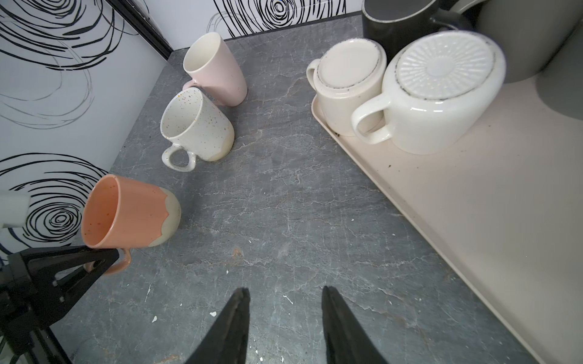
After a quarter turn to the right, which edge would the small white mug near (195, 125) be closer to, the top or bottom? top
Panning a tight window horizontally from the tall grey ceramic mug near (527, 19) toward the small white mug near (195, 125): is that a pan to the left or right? left
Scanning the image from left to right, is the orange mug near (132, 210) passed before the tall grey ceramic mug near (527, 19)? yes
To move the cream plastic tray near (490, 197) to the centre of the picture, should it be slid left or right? left
